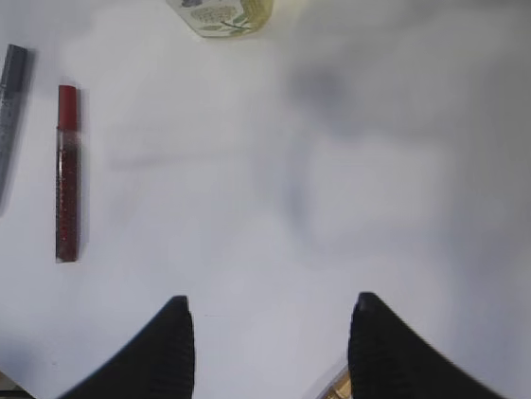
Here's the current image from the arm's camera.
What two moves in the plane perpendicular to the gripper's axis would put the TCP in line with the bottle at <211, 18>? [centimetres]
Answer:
left 3.1, up 6.1
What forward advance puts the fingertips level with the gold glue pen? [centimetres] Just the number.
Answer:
13.7
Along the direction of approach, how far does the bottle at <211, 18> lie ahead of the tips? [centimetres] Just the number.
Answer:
21.3
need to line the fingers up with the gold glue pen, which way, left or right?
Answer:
right
